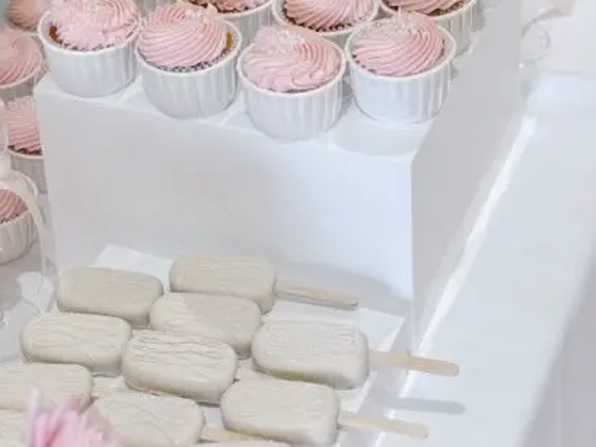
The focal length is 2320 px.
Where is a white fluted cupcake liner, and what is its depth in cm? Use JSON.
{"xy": [401, 89], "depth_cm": 142.3}
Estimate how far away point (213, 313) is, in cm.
139.2
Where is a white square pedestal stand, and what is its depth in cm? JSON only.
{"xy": [289, 187], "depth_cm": 145.2}
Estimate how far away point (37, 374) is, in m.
1.352
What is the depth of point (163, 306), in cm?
140.2
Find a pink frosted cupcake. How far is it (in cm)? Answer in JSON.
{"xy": [188, 60], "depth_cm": 145.1}
